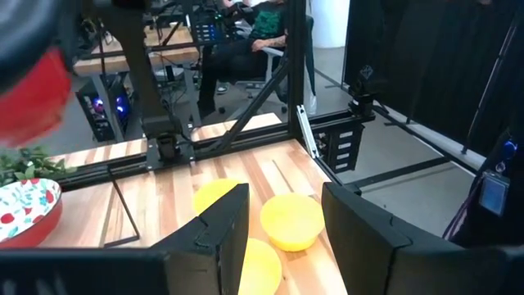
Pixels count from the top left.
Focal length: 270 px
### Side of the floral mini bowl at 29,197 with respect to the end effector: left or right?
left

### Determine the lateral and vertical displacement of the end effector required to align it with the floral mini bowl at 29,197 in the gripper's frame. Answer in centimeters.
left 33.0 and down 12.7

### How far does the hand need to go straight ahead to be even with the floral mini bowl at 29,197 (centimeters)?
21.6

